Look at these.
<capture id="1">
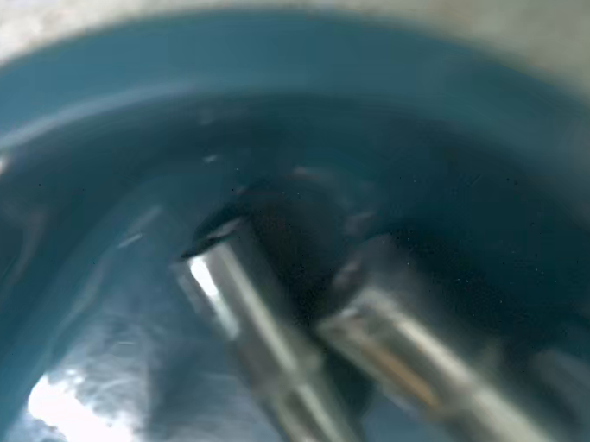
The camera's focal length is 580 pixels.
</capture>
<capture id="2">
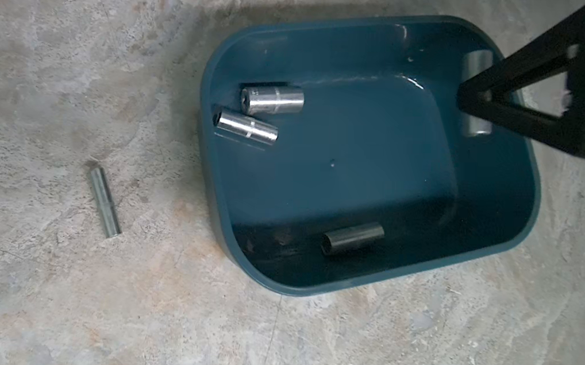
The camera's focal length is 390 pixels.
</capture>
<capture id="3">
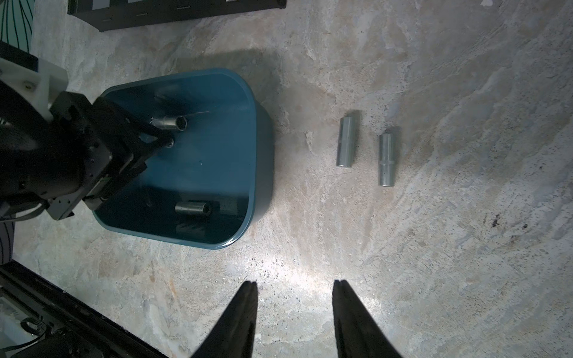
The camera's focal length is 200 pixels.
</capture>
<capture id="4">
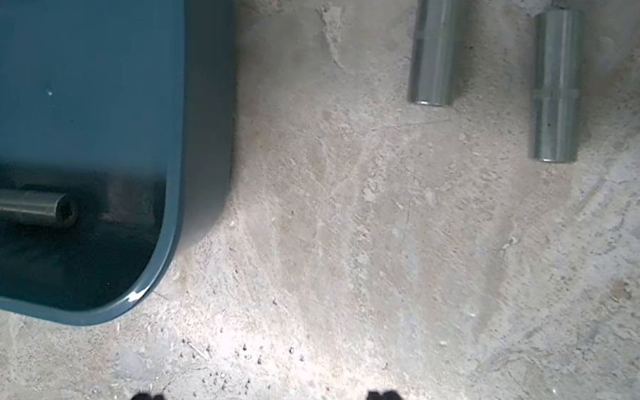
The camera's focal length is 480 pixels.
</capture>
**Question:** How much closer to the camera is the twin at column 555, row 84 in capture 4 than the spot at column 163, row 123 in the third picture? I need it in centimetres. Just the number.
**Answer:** 10.6

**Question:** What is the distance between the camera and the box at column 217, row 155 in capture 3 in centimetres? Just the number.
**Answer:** 26.2

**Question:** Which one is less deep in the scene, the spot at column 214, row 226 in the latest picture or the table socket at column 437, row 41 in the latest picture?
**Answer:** table socket at column 437, row 41 in the latest picture

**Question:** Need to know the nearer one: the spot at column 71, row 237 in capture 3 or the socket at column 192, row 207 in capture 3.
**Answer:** socket at column 192, row 207 in capture 3

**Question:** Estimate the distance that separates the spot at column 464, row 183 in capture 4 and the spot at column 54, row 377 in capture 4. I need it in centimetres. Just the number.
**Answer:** 23.3

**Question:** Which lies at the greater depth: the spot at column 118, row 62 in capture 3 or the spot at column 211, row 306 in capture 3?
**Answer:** spot at column 118, row 62 in capture 3

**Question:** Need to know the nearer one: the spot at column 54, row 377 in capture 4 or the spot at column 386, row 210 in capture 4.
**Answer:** spot at column 386, row 210 in capture 4

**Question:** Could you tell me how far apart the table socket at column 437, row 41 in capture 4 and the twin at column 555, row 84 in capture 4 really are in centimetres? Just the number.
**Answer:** 3.9

